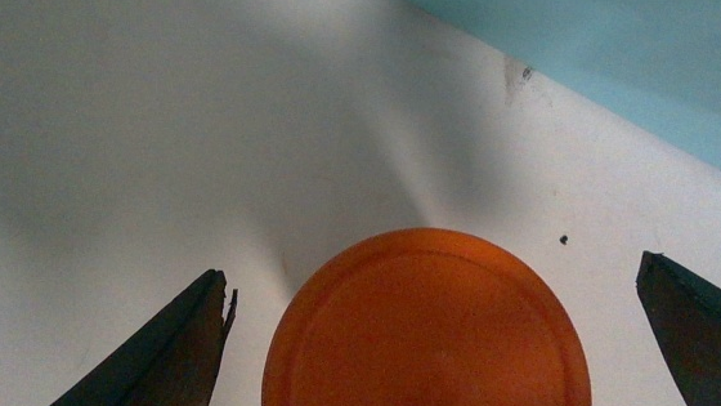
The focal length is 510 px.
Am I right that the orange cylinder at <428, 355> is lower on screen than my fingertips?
Yes.
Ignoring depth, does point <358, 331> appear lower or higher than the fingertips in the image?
Lower.
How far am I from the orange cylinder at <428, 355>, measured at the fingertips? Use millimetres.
About 27 millimetres.
